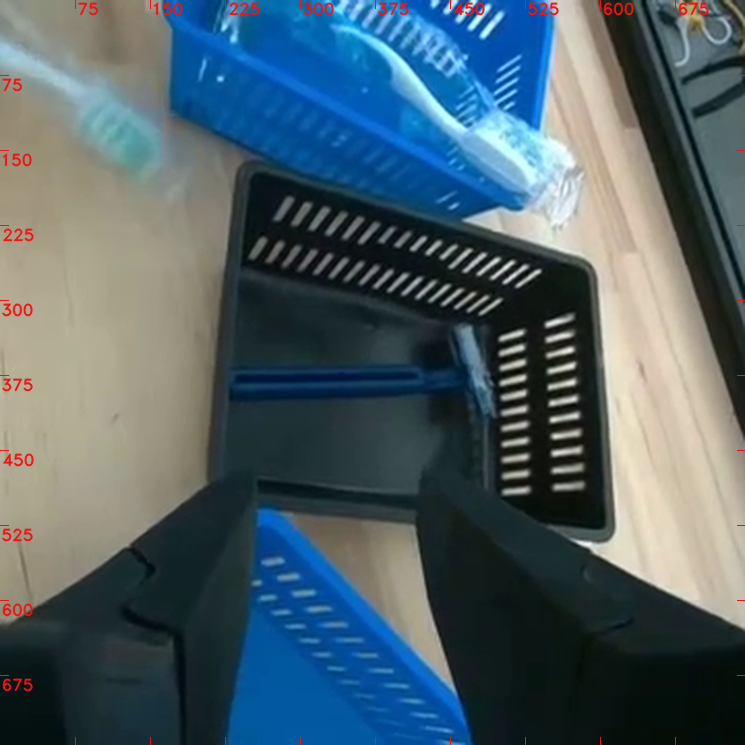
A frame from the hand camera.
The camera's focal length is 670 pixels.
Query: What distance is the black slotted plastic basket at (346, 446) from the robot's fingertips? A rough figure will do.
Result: About 16 cm.
